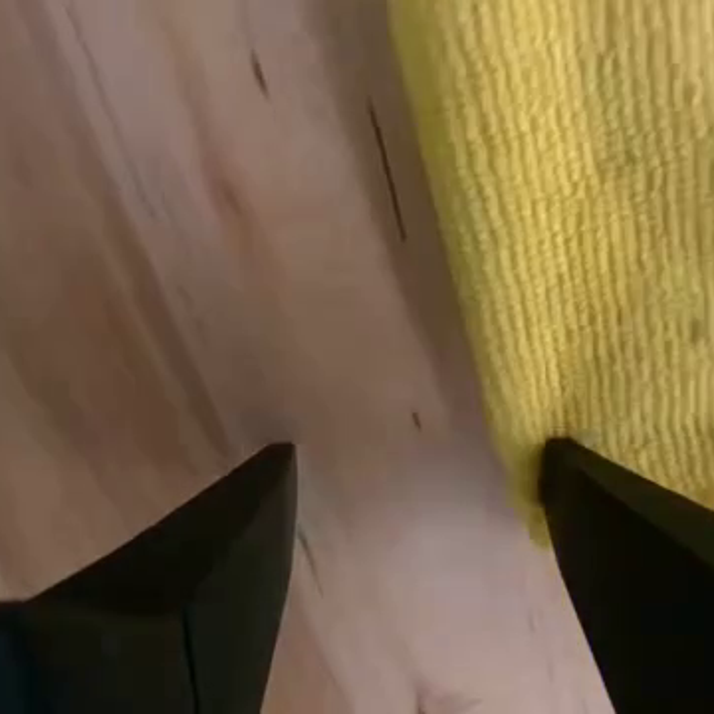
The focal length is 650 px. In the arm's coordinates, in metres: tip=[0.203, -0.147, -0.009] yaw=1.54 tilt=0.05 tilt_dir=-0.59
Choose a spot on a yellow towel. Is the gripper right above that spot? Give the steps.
Yellow towel: at (709, 157)
Going straight down, the gripper lands at: (425, 454)
Gap right in the image ≈ 0.037 m
Gap up in the image ≈ 0.051 m
Image right, in the arm's axes = (cos(yaw), sin(yaw)) = (cos(1.54), sin(1.54)) = (0.031, 1.000)
Image up, in the arm's axes = (-sin(yaw), cos(yaw)) = (-1.000, 0.031)
Move = gap right * image right + gap up * image up = 0.037 * (0.031, 1.000) + 0.051 * (-1.000, 0.031) = (-0.050, 0.039) m
Goal = tip + move = (0.203, -0.147) + (-0.050, 0.039) = (0.153, -0.108) m
Length of the move = sqrt((-0.050)^2 + 0.039^2) = 0.063 m
Lined up (within 0.02 m)? 0.063 >= 0.02, so no
